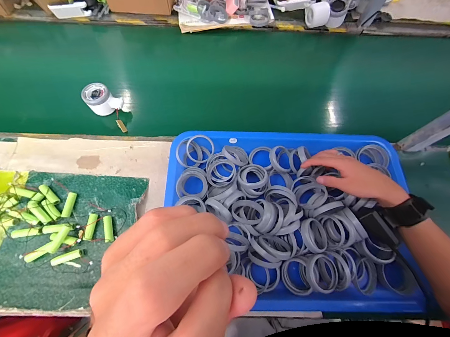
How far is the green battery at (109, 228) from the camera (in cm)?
40.1
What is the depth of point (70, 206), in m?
0.41
